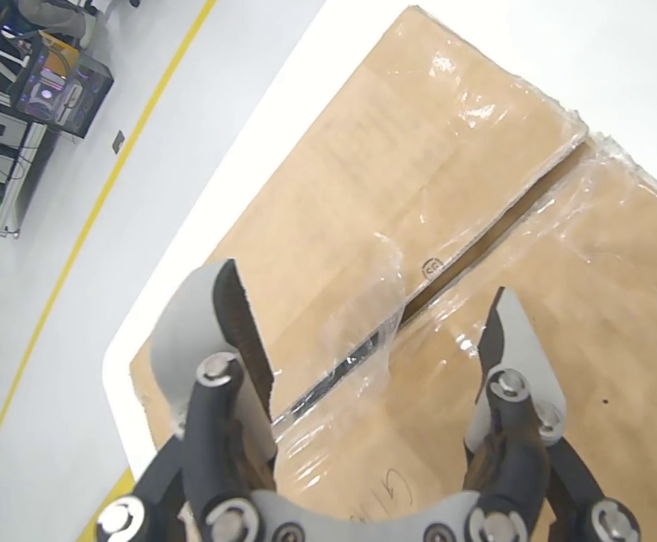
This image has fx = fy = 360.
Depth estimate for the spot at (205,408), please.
Around 79 millimeters.

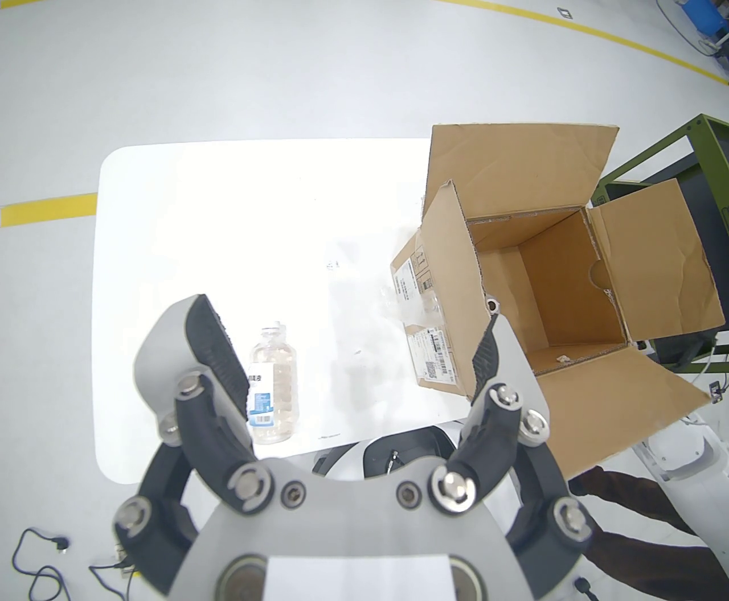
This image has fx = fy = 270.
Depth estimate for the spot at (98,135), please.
Around 1092 millimeters.

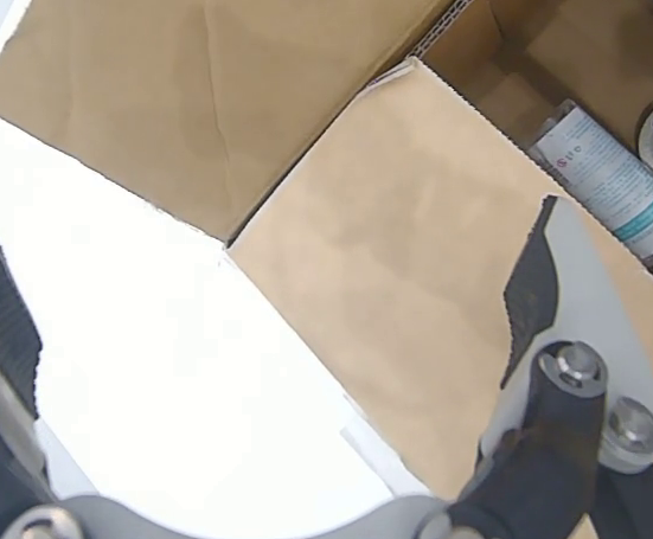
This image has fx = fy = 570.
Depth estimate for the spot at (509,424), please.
Around 88 millimeters.

